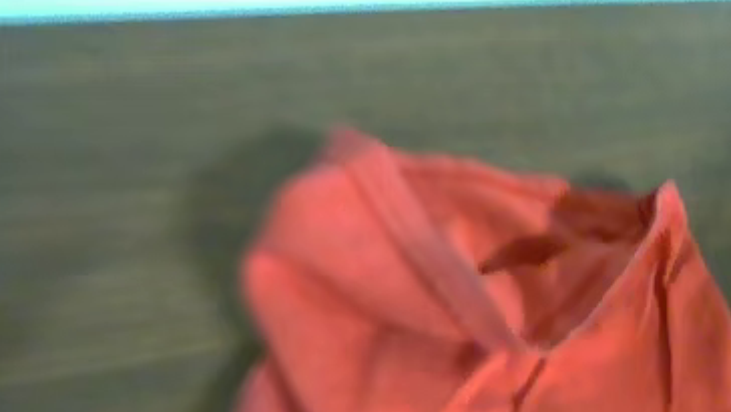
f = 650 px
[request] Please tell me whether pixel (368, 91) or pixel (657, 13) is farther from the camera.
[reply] pixel (657, 13)
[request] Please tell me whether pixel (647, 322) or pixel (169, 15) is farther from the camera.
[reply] pixel (169, 15)
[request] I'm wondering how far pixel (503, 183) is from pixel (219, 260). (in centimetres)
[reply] roughly 11.3 cm
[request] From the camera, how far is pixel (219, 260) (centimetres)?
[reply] roughly 24.5 cm
